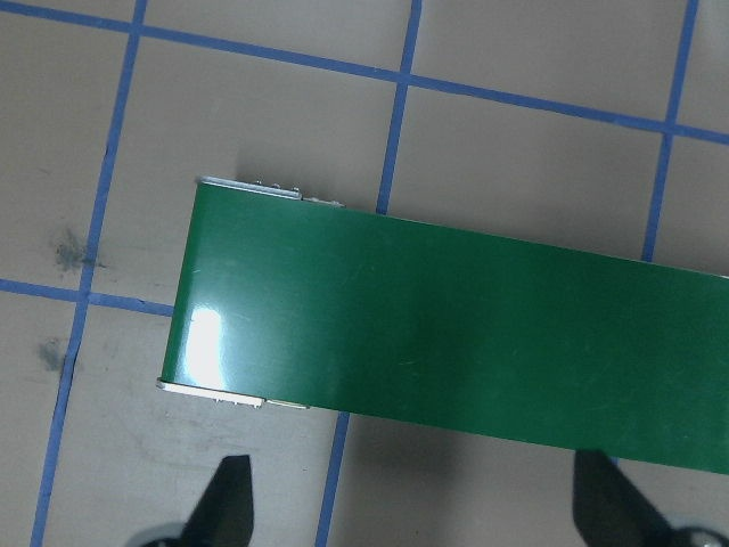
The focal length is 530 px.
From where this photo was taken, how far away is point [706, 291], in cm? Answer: Depth: 40.2 cm.
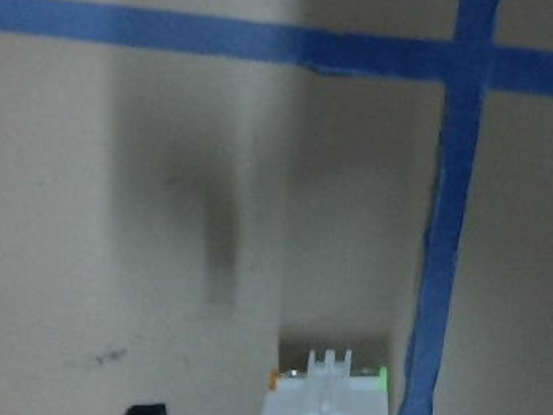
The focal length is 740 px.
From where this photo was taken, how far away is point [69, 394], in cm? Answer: Depth: 21.5 cm.
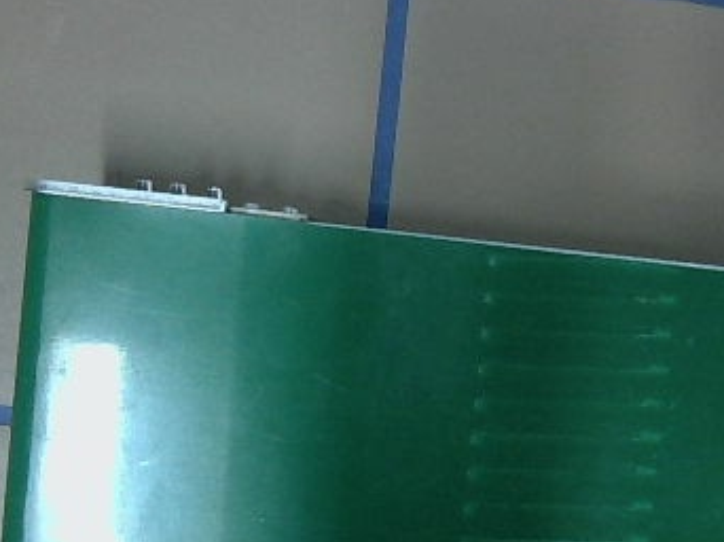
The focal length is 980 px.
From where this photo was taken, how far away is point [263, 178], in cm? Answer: Depth: 47.7 cm.
